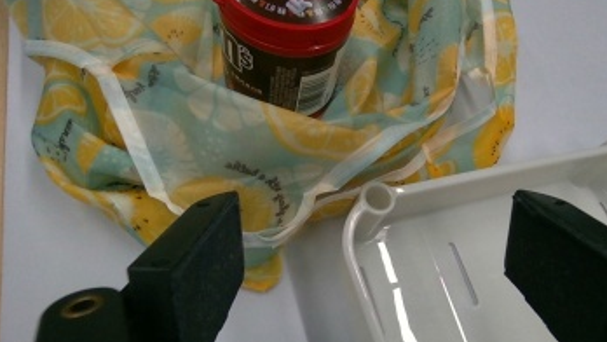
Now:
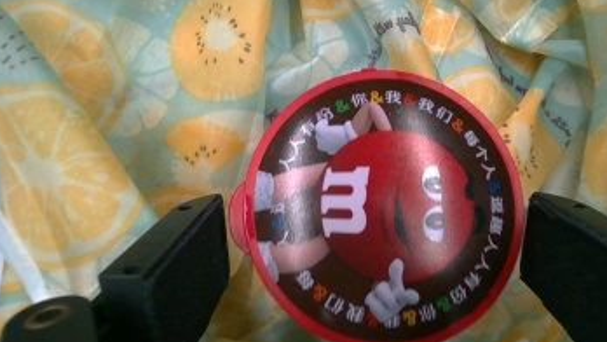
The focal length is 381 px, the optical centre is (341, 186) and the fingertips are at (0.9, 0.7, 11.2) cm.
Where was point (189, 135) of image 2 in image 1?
[162, 24]
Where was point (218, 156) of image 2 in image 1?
[185, 34]
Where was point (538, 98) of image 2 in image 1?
[378, 2]
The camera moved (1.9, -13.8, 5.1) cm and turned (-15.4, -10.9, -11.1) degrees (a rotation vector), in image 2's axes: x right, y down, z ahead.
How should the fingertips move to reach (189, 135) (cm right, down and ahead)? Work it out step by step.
Same point in image 1: (162, 24)
Lens distortion: small
Without the rotation = (162, 24) rotated by (15.4, 10.9, 11.1) degrees = (269, -129)
Disparity in y = -129 - 135 = -264 px
Pixels from centre = -129 - 186 = -315 px
Depth = (focal length * move down - pixels from centre * move ahead) / disparity = (381 * (-13.8) - (-315) * 5.1) / (-264) = (-5257.8 - (-1606.5)) / (-264) = -3651.3 / (-264) = 13.8 cm
Right of the camera = (x - centre x) * depth / focal length = (189 - 341) * 13.8 / 381 = -5.5 cm
Down from the camera = (y - centre y) * depth / focal length = (135 - 186) * 13.8 / 381 = -1.8 cm
From the fingertips = (right, down, depth) - fingertips = (-5.5, -1.8, 13.8) - (0.9, 0.7, 11.2) = (-6.4, -2.5, 2.6) cm
Between the fingers? no
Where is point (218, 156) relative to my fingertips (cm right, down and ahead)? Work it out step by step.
Same point in image 1: (185, 34)
Lens distortion: small
Without the rotation = (185, 34) rotated by (15.4, 10.9, 11.1) degrees = (291, -114)
Disparity in y = -114 - 156 = -270 px
Pixels from centre = -114 - 186 = -300 px
Depth = (focal length * move down - pixels from centre * move ahead) / disparity = (381 * (-13.8) - (-300) * 5.1) / (-270) = (-5257.8 - (-1530)) / (-270) = -3727.8 / (-270) = 13.8 cm
Right of the camera = (x - centre x) * depth / focal length = (218 - 341) * 13.8 / 381 = -4.5 cm
Down from the camera = (y - centre y) * depth / focal length = (156 - 186) * 13.8 / 381 = -1.1 cm
From the fingertips = (right, down, depth) - fingertips = (-4.5, -1.1, 13.8) - (0.9, 0.7, 11.2) = (-5.4, -1.8, 2.6) cm
Between the fingers? no
